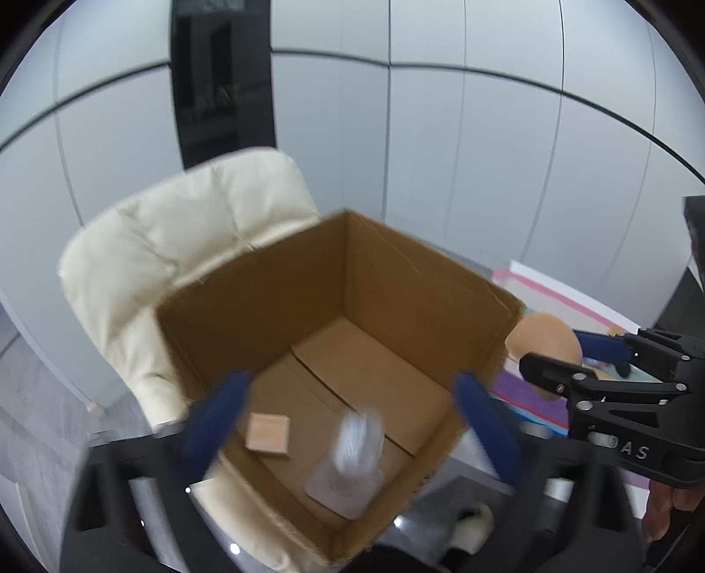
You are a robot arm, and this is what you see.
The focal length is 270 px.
Input: What's the camera depth reading for the point at (x=576, y=333)? Report lengths in millimetres. Just the number.
Output: 147
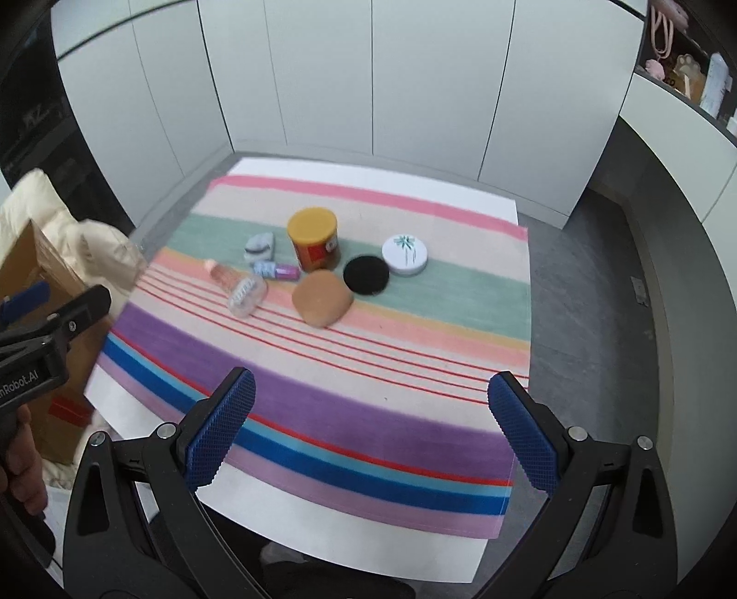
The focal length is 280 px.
Input: What's the camera depth reading for the point at (x=576, y=365)? Report lengths in millimetres. Just the number.
Output: 719
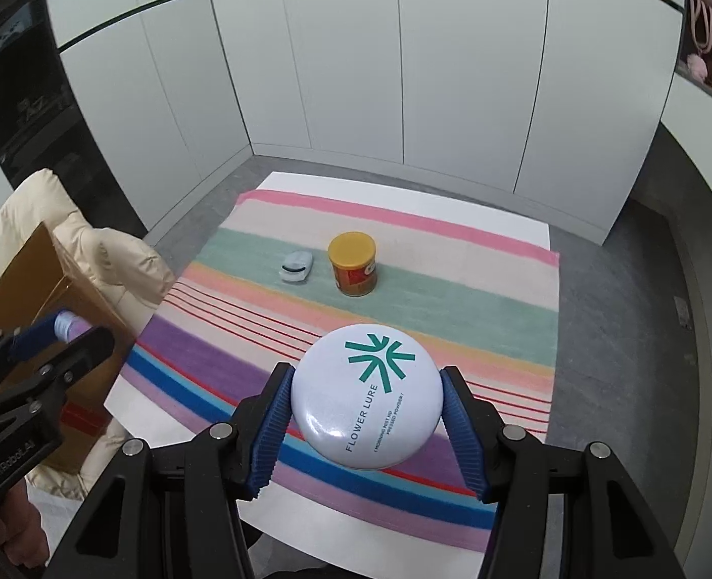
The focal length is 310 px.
Input: What's the camera depth reading for the point at (x=180, y=354)? Report lengths in millimetres. Just the number.
Output: 371
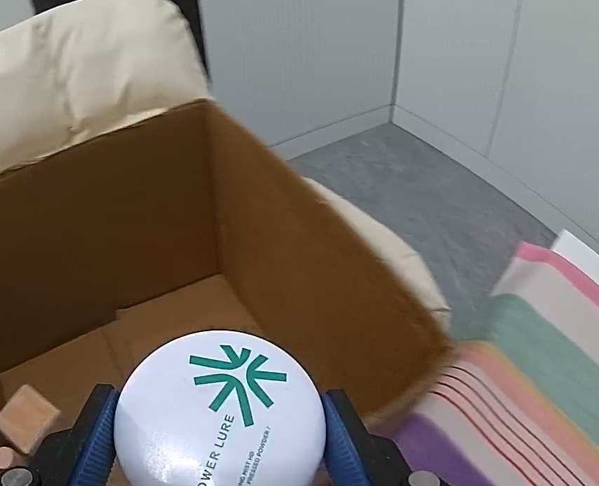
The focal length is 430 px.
Input: What's the camera depth reading for the point at (x=386, y=473)? Report lengths in millimetres. Just the number.
Output: 78
